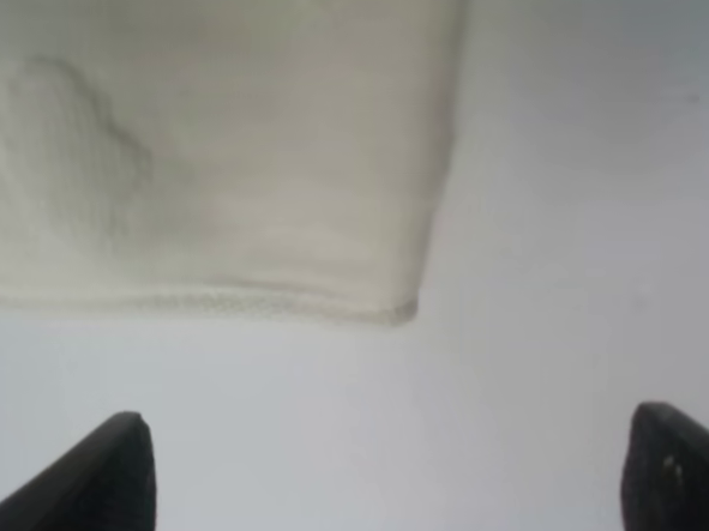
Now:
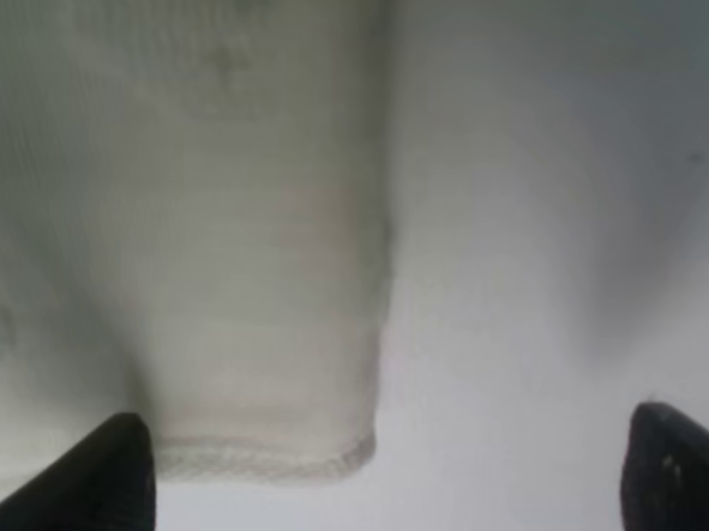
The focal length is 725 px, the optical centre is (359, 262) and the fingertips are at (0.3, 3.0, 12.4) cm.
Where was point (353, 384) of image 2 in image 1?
[408, 249]
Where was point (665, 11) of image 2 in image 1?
out of view
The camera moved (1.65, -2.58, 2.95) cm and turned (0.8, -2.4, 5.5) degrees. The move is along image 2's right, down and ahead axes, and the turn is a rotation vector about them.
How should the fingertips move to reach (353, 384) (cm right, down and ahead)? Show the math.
Match in image 1: (408, 249)
Lens distortion: small
Without the rotation = (408, 249) rotated by (-0.8, 2.4, -5.5) degrees = (438, 253)
Parallax in y = 253 − 384 = -131 px
Pixels from centre = 253 − 262 = -9 px
Depth = (focal length × move down − pixels from centre × move ahead) ÷ parallax = (725 × (-2.58) − (-9) × 2.95) ÷ (-131) = (-1870.5 − (-26.55)) ÷ (-131) = -1843.95 ÷ (-131) = 14.1 cm
Right of the camera = (x − centre x) × depth ÷ focal length = (353 − 359) × 14.1 ÷ 725 = -0.1 cm
Down from the camera = (y − centre y) × depth ÷ focal length = (384 − 262) × 14.1 ÷ 725 = 2.4 cm
From the fingertips = (right, down, depth) − fingertips = (-0.1, 2.4, 14.1) − (0.3, 3.0, 12.4) = (-0.4, -0.6, 1.7) cm
If I closed now, would that point be between the fingertips? no
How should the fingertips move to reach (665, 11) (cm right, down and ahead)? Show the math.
Match in image 1: out of view, so can't triangulate
Estimated depth ≈ 10.8 cm
Right of the camera = (x − centre x) × depth ÷ focal length = (665 − 359) × 10.8 ÷ 725 = 4.6 cm
Down from the camera = (y − centre y) × depth ÷ focal length = (11 − 262) × 10.8 ÷ 725 = -3.7 cm
From the fingertips = (right, down, depth) − fingertips = (4.6, -3.7, 10.8) − (0.3, 3.0, 12.4) = (4.3, -6.7, -1.6) cm
If I closed now, would that point be between the fingertips? no
